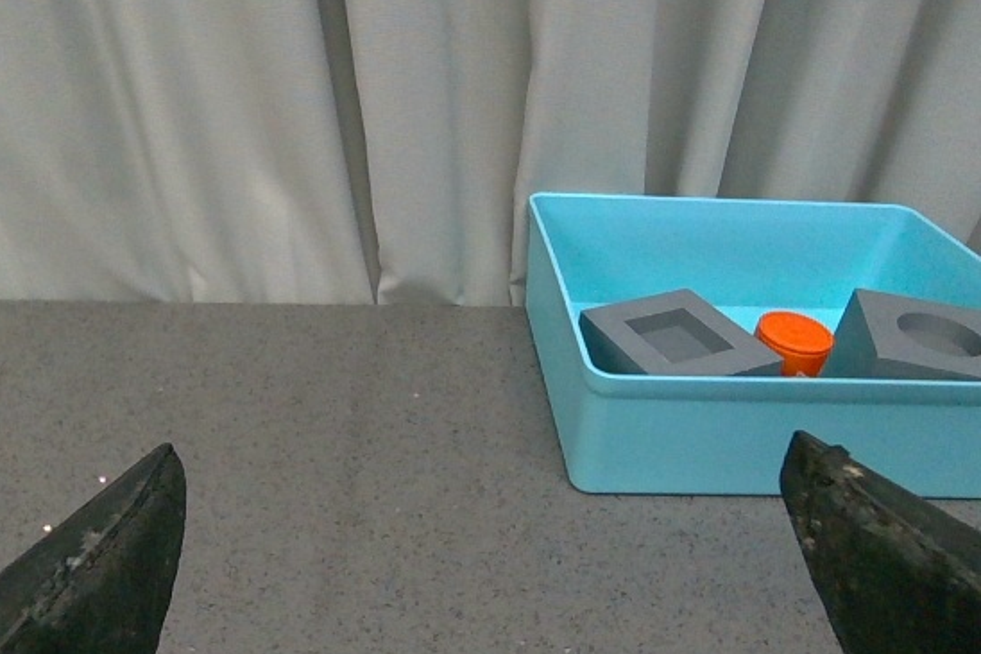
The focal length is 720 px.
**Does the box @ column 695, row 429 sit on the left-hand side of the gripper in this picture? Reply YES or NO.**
NO

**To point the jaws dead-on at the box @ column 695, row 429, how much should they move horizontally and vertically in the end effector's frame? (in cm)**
It's 15.5 cm to the right and 18.6 cm down.

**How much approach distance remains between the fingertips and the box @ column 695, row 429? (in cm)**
24.6 cm or so.

